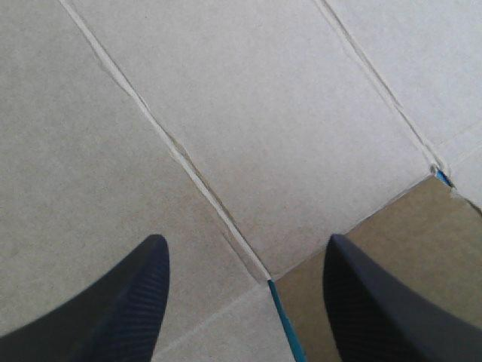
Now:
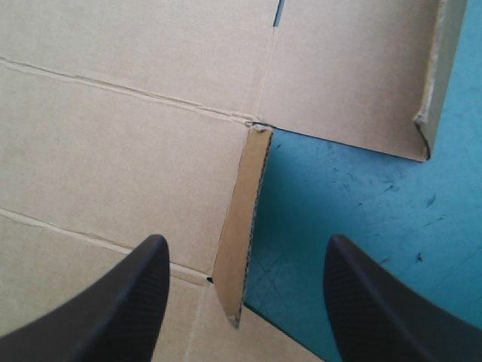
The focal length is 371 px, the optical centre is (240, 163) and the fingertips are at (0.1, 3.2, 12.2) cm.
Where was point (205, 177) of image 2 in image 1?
[343, 184]
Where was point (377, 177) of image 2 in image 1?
out of view
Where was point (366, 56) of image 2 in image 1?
out of view
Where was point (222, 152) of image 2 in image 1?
[382, 175]
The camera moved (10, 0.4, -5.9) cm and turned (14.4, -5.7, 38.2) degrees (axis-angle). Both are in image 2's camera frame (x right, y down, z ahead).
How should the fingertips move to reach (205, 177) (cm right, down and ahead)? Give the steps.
Same point in image 1: (343, 184)
Lens distortion: small
Without the rotation = (343, 184) rotated by (-14.4, 5.7, -38.2) degrees = (405, 190)
Disparity in x = 405 - 205 = 200 px
Pixels from centre = 405 - 240 = 165 px
Depth = (focal length * move right - pixels from centre * move ahead) / disparity = (371 * 10 - 165 * (-5.9)) / 200 = (3710 - (-973.5)) / 200 = 4683.5 / 200 = 23.4 cm
Right of the camera = (x - centre x) * depth / focal length = (205 - 240) * 23.4 / 371 = -2.2 cm
Down from the camera = (y - centre y) * depth / focal length = (177 - 163) * 23.4 / 371 = 0.9 cm
Offset = (right, down, depth) - fingertips = (-2.2, 0.9, 23.4) - (0.1, 3.2, 12.2) = (-2.3, -2.3, 11.2) cm
If I closed now, would that point be between the fingertips? no
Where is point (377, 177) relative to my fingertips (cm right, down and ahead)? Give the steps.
Same point in image 1: out of view, so can't triangulate
Depth by eye ~ 21.7 cm
Right of the camera = (x - centre x) * depth / focal length = (377 - 240) * 21.7 / 371 = 8.0 cm
Down from the camera = (y - centre y) * depth / focal length = (177 - 163) * 21.7 / 371 = 0.8 cm
Offset = (right, down, depth) - fingertips = (8.0, 0.8, 21.7) - (0.1, 3.2, 12.2) = (7.9, -2.4, 9.5) cm
If I closed now, would that point be between the fingertips? no
